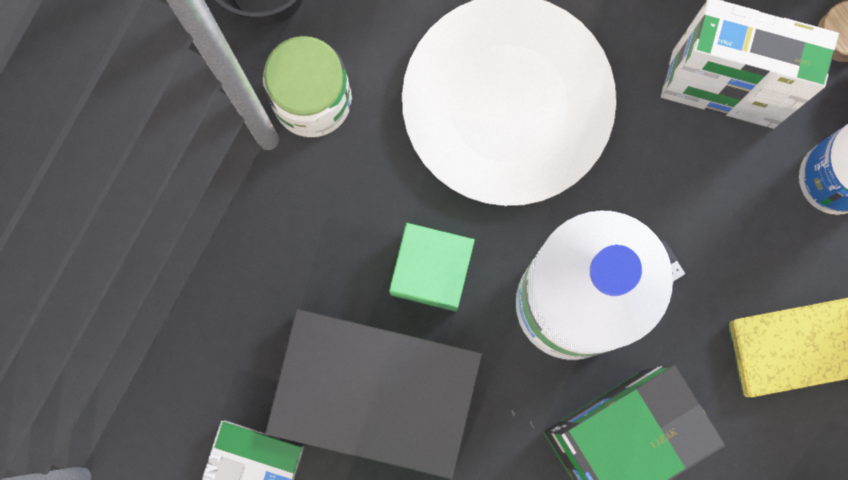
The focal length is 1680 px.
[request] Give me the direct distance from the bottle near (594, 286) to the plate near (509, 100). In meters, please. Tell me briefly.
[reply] ~0.34 metres
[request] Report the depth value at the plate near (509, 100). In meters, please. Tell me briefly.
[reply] 1.32 metres, roughly.
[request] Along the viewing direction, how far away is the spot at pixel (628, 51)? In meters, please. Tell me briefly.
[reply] Roughly 1.32 metres from the viewpoint.
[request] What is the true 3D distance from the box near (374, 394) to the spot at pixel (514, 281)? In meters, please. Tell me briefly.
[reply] roughly 0.14 metres
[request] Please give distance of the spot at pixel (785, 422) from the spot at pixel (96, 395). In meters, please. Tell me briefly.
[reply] Best guess: 0.53 metres.
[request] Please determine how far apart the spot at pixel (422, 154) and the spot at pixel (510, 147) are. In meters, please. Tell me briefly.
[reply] About 0.07 metres apart.
